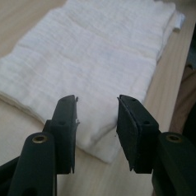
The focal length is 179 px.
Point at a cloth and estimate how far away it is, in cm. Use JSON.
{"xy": [82, 53], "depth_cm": 20.0}
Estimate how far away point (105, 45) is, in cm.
21.5
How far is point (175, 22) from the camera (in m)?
0.28
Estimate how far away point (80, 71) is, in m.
0.19
